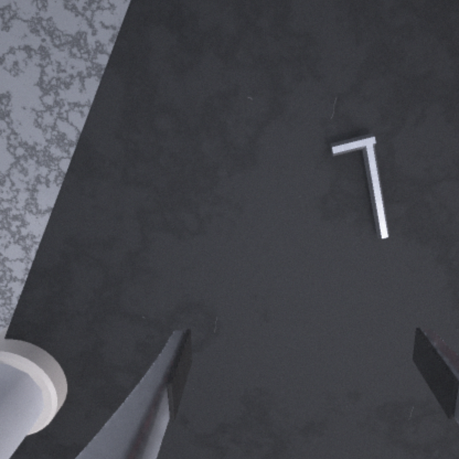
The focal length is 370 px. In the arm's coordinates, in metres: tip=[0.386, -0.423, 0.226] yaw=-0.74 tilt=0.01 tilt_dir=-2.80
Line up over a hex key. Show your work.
Hex key: pixel (371, 173)
Where the gripper would land: (284, 226)
Error right in the image ≈ 0.065 m
Error up in the image ≈ 0.044 m
Image right, in the arm's axes = (cos(yaw), sin(yaw)) = (cos(-0.74), sin(-0.74)) = (0.738, -0.674)
Image up, in the arm's axes = (-sin(yaw), cos(yaw)) = (0.674, 0.738)
Move = error right × image right + error up × image up = 0.065 × (0.738, -0.674) + 0.044 × (0.674, 0.738) = (0.078, -0.011) m
Target = tip + move = (0.386, -0.423) + (0.078, -0.011) = (0.464, -0.434) m
Length of the move = √(0.078² + (-0.011)²) = 0.079 m
Lined up to begin with (within 0.02 m)? 0.079 ≥ 0.02, so no
